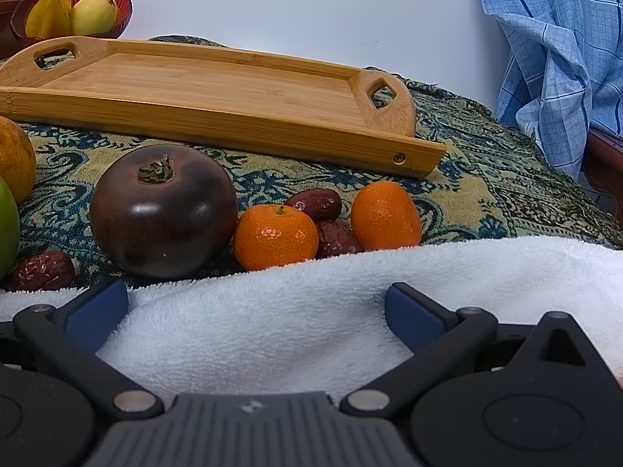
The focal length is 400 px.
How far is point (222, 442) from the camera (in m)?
0.048
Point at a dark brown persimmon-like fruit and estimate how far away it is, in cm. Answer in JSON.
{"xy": [163, 212], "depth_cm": 15.1}
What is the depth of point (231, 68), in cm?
45.6
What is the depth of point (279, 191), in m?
0.233
